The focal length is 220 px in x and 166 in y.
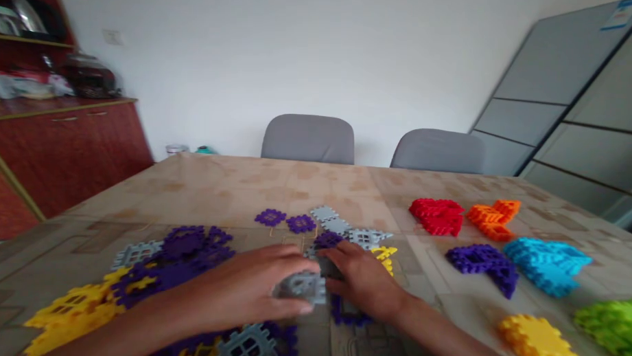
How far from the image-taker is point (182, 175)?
2.055 feet

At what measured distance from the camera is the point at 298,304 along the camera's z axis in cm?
24.3

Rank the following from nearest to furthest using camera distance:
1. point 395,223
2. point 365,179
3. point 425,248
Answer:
1. point 425,248
2. point 395,223
3. point 365,179

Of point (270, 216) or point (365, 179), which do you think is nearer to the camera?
point (270, 216)

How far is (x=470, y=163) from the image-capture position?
939 millimetres

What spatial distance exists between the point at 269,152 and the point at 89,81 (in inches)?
48.07

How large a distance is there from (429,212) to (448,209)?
49mm

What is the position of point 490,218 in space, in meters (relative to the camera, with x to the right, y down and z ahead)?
(0.412, 0.126, 0.489)

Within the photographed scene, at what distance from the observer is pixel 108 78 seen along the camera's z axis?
129.4 centimetres

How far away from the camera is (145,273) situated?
0.33 metres

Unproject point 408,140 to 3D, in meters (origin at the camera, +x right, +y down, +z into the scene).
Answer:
(0.425, -0.229, 0.936)

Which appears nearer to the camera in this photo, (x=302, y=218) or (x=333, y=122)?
(x=302, y=218)

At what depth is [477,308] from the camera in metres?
0.32

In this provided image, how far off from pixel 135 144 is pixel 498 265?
204.6cm

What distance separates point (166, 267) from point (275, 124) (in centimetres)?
75.1

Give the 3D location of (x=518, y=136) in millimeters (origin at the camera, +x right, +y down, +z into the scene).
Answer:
(1389, -379, 1325)

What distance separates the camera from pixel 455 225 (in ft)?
1.54

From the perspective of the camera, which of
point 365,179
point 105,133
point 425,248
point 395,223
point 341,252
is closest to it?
point 341,252

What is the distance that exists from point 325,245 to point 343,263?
89 millimetres

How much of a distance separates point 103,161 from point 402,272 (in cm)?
180.5

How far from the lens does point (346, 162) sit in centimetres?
100.3

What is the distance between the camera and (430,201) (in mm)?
509

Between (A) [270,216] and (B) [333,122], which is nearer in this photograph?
(A) [270,216]
